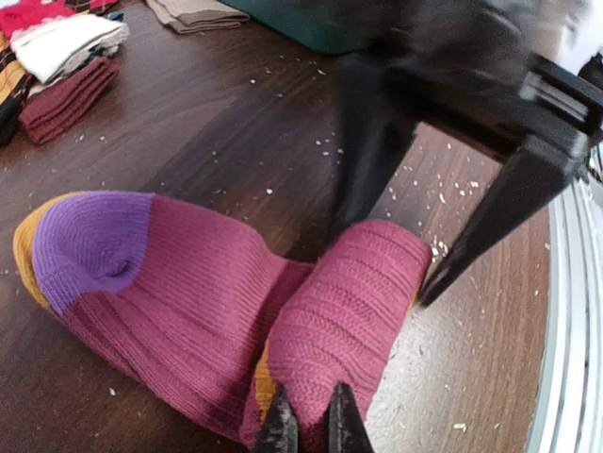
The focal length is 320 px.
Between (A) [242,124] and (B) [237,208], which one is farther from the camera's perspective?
(A) [242,124]

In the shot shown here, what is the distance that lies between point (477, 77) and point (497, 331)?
0.457 feet

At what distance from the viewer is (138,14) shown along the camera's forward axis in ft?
0.83

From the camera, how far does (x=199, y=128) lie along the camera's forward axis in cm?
17.9

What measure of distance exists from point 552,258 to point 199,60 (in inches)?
12.95

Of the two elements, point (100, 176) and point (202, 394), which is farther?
point (100, 176)

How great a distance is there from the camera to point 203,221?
0.368 feet

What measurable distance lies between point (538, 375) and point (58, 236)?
249mm

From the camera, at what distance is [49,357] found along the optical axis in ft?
0.31

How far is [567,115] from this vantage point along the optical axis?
0.07 meters

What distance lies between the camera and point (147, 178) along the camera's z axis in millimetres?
151

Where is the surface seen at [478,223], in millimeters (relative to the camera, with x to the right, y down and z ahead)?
(55, -4, 94)

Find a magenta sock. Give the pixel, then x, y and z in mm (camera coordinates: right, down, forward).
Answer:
(188,302), at (-41, 22, 100)

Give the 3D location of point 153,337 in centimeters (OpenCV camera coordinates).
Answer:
(-5.0, 3.2, 8.9)

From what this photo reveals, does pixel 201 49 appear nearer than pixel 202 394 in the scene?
No

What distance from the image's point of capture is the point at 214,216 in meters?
0.11

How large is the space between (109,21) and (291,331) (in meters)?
0.27

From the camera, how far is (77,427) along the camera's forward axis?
0.08 metres
